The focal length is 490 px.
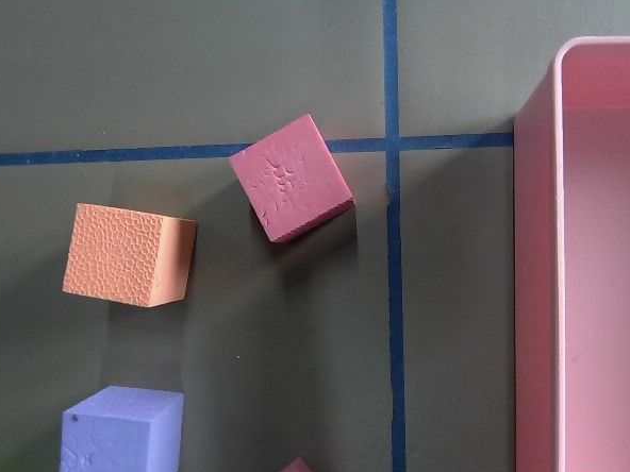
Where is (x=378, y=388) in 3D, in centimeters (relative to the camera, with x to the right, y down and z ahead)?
(4.7, 11.3, 36.2)

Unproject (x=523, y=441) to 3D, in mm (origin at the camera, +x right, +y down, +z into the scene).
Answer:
(140, 139, 329)

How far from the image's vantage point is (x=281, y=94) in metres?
0.37

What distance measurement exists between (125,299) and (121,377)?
9.8 cm

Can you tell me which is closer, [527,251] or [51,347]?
[527,251]

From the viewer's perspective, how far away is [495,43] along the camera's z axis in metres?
0.36

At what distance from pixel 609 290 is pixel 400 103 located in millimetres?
200

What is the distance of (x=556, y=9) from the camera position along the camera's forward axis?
0.35 metres

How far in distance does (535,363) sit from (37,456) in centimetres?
37.7

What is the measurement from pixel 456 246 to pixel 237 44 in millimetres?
225

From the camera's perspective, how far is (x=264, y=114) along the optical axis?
375mm

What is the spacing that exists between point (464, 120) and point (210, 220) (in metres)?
0.20

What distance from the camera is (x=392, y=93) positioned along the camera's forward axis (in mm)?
365

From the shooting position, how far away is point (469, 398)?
35.5 cm

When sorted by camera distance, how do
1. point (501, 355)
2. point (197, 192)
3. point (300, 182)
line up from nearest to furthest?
point (300, 182)
point (501, 355)
point (197, 192)

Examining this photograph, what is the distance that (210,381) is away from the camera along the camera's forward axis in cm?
37.6

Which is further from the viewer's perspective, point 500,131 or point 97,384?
point 97,384

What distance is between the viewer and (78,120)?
391 millimetres

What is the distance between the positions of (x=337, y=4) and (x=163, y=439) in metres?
0.34

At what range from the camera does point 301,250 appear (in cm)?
37.0

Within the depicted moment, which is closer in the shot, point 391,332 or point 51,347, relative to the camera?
point 391,332

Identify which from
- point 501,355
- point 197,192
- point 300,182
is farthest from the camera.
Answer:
point 197,192

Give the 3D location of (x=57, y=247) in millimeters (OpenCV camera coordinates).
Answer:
(-202, 9, 391)
